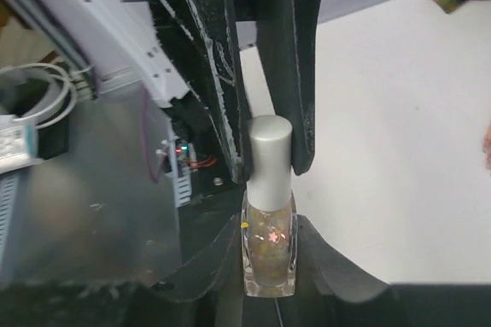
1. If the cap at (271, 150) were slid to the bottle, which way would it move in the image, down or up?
Down
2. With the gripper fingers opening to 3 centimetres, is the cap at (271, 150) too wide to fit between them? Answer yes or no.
No
